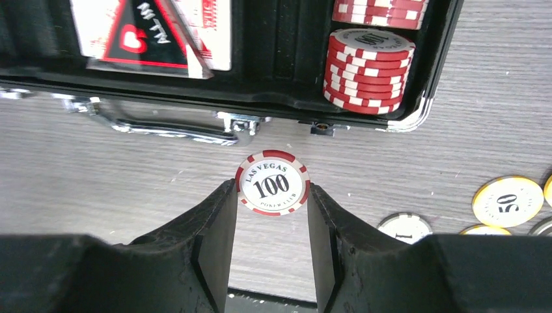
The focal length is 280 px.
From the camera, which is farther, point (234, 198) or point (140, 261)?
point (234, 198)

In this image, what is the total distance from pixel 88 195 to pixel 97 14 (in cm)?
16.7

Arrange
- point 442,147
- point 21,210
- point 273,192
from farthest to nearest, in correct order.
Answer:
1. point 21,210
2. point 442,147
3. point 273,192

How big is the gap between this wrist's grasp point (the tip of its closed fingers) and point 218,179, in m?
0.083

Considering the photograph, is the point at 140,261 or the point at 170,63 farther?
the point at 170,63

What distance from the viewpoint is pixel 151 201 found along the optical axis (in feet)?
0.790

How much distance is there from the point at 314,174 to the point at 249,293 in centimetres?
15.0

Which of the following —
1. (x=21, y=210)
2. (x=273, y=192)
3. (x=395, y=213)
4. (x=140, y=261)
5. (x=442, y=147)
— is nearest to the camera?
(x=140, y=261)

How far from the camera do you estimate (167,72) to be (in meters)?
0.152

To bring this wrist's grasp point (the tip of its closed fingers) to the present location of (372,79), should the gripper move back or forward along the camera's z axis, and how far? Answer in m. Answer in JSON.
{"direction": "back", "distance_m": 0.026}

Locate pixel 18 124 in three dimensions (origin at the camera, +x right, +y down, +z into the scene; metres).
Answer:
(-0.212, -0.026, 0.228)

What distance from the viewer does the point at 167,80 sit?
0.152 metres

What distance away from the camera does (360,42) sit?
0.424 ft

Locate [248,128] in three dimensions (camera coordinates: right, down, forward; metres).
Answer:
(-0.017, -0.016, 0.162)

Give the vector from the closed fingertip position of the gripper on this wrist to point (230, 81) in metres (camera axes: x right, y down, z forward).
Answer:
(-0.023, -0.059, 0.006)

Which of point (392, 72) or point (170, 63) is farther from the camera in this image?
point (170, 63)

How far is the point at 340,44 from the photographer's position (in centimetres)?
12.6

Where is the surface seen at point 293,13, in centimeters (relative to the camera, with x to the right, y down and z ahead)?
(0.8, -7.8, 15.2)

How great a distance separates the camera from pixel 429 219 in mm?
205

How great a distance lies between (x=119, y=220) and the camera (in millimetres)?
258

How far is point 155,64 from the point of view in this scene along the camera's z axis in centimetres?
15.1

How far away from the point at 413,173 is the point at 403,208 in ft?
0.097

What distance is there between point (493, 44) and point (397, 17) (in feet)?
0.258

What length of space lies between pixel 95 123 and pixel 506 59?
0.901 ft

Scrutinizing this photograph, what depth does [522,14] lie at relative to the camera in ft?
0.470

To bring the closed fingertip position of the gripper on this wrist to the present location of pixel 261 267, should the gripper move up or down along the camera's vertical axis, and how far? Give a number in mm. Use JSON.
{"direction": "down", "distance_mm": 82}
